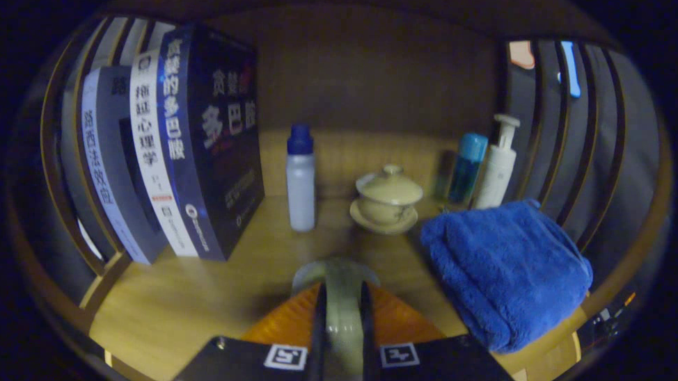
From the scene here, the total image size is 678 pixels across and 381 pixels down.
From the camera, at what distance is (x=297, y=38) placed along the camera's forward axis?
0.793 ft

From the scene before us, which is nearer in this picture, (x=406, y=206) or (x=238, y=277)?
(x=238, y=277)

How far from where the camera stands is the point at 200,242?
0.192m

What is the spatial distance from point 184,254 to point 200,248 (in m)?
0.033

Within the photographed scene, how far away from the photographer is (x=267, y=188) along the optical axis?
340mm

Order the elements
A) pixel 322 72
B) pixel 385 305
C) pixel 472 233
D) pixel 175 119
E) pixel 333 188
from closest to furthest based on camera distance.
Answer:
pixel 385 305 → pixel 175 119 → pixel 472 233 → pixel 322 72 → pixel 333 188

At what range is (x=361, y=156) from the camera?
13.10 inches

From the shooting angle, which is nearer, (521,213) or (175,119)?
(175,119)

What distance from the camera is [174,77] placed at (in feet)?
0.385

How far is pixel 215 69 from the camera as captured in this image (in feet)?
0.500

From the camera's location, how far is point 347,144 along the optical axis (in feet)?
1.057

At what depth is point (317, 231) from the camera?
0.876ft

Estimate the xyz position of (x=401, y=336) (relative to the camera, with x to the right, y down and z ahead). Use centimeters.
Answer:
(2.6, 7.1, 7.5)

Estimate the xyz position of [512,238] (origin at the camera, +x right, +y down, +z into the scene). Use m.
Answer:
(0.162, 0.050, 0.163)

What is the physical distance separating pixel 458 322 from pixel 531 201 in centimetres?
19.9

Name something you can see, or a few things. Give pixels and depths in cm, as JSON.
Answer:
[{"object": "folded blue towel", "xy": [508, 268], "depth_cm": 12.9}, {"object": "teal-capped bottle", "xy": [468, 169], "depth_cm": 27.3}, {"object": "wooden countertop", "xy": [209, 295], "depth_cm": 15.9}, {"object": "books", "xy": [174, 149], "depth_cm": 14.6}, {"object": "white pump bottle", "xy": [495, 167], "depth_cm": 27.0}, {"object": "blue cap", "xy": [301, 143], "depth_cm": 22.2}]

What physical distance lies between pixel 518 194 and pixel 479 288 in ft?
0.784

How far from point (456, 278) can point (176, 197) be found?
0.255 metres
